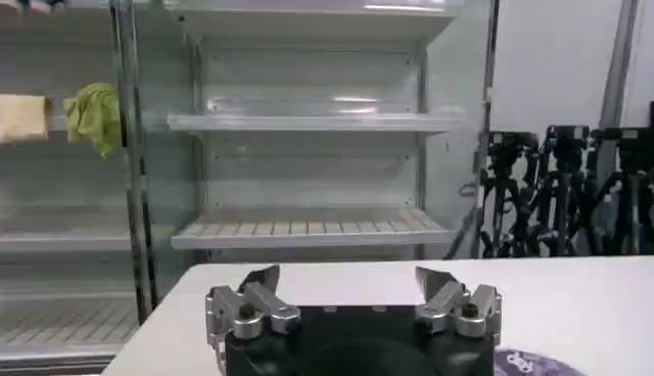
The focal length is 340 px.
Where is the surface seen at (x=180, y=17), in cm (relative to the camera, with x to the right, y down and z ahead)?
(-46.4, -54.8, 105.2)

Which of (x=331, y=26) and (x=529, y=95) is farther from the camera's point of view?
(x=529, y=95)

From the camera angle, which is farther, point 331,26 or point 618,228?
point 618,228

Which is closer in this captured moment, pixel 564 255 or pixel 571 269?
pixel 571 269

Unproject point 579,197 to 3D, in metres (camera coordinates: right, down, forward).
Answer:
(1.013, 0.022, 1.344)

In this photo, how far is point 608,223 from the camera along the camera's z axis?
1.416m

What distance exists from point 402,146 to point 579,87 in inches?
41.30

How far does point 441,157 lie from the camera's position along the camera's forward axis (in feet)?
4.046

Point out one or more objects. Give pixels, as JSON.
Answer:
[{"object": "T-shirt", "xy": [532, 363]}]

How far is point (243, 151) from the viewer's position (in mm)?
1368

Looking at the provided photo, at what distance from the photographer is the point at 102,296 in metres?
1.362

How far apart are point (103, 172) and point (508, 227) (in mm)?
1579

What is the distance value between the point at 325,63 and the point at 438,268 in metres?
0.982

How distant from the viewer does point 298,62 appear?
52.99 inches

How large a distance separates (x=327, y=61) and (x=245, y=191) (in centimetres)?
62.3

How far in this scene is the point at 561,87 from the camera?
1667mm

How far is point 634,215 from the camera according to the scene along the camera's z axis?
4.119 feet

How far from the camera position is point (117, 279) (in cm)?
136.5
